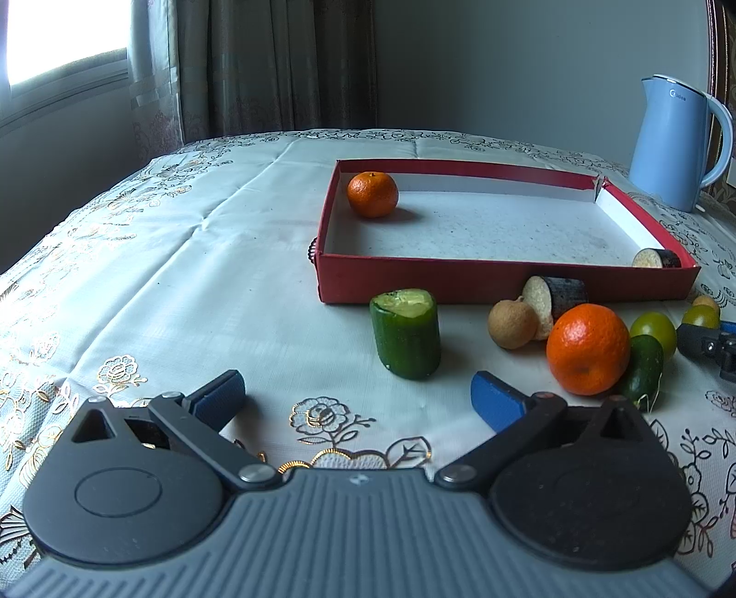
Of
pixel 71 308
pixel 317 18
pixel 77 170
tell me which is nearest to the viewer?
pixel 71 308

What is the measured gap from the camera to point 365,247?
0.829ft

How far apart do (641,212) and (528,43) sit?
98.3cm

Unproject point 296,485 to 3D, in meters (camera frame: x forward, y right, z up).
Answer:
(0.057, -0.012, -0.037)

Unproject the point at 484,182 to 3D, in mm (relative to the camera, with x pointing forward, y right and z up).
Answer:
(336, 133, 116)

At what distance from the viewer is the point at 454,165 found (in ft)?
1.084

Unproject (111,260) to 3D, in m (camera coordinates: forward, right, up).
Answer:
(0.253, -0.227, 0.029)

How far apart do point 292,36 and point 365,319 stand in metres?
0.954

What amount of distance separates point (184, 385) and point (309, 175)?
0.307 metres

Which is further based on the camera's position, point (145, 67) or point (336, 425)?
point (145, 67)

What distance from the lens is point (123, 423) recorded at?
0.235 feet

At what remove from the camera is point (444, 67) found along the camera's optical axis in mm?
1027

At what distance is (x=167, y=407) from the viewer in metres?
0.085

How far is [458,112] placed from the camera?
1.101m

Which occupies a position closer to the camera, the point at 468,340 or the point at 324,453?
the point at 324,453

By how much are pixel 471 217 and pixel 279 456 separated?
0.827 ft

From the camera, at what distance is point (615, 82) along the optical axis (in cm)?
71.8

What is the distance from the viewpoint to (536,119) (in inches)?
38.10

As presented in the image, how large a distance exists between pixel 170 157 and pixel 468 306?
1.977ft

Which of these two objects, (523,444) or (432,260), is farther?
(432,260)

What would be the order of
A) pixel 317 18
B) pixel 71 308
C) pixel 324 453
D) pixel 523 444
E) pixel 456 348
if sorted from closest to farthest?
pixel 523 444 < pixel 324 453 < pixel 456 348 < pixel 71 308 < pixel 317 18

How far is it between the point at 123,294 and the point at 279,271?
4.85 inches

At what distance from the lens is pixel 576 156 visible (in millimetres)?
563
